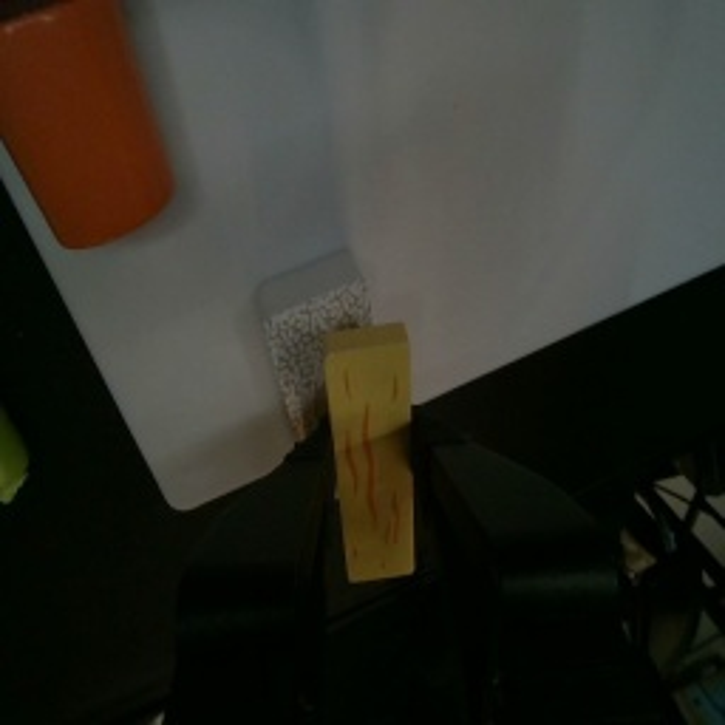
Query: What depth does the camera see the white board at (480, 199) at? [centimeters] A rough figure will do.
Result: The depth is 17 centimeters.
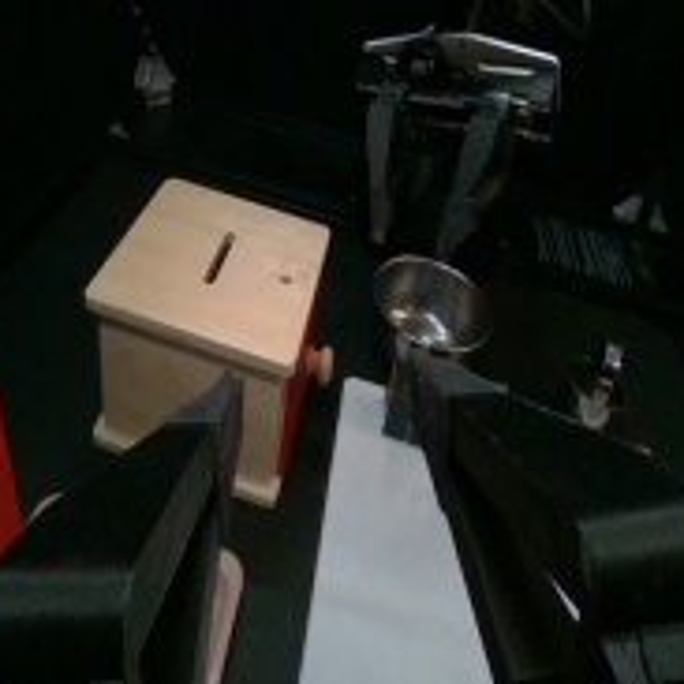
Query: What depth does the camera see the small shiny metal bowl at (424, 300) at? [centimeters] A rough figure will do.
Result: The depth is 57 centimeters.
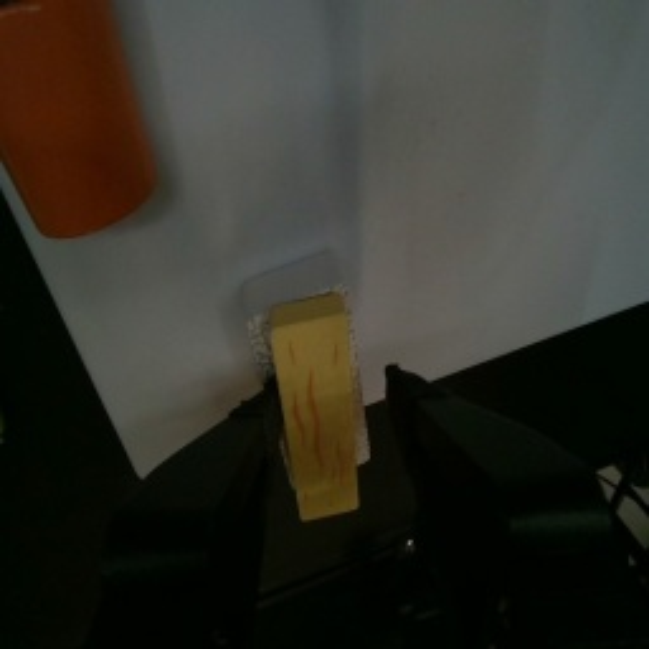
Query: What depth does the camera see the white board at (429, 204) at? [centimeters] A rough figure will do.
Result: The depth is 14 centimeters.
